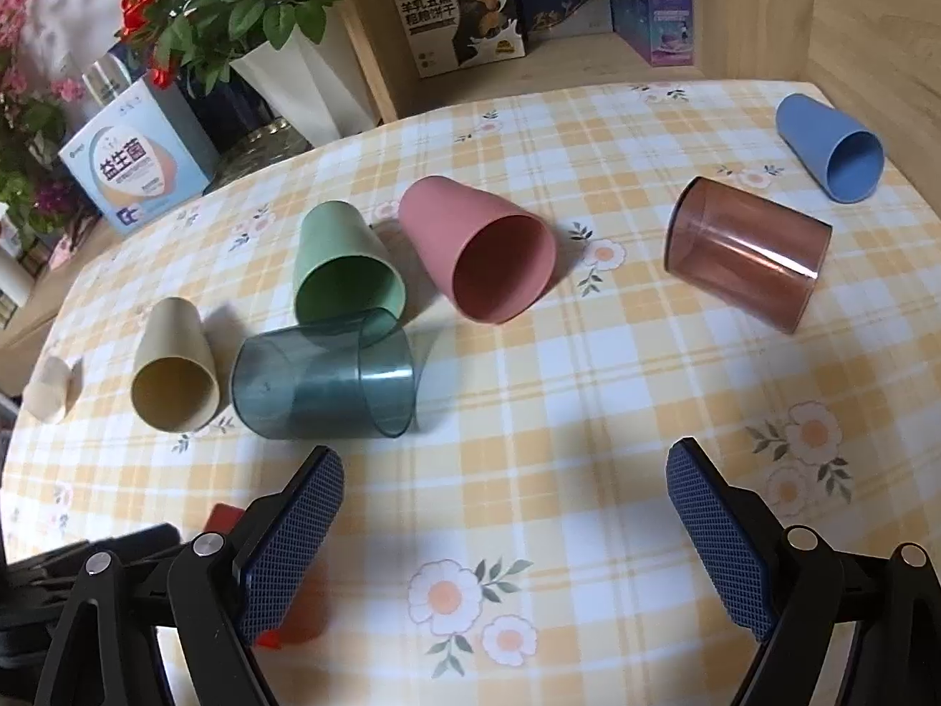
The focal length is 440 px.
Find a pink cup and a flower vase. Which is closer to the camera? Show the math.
Pink cup: pixel (490, 254), depth: about 29.7 cm
Flower vase: pixel (315, 87), depth: about 43.4 cm
Depths: 29.7 < 43.4
Closer to the camera: pink cup
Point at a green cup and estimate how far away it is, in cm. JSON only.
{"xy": [339, 241], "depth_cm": 25.3}
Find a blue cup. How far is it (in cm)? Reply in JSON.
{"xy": [844, 158], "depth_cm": 29.0}
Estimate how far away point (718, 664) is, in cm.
14.4
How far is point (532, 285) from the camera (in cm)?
28.2
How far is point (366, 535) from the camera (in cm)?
21.6
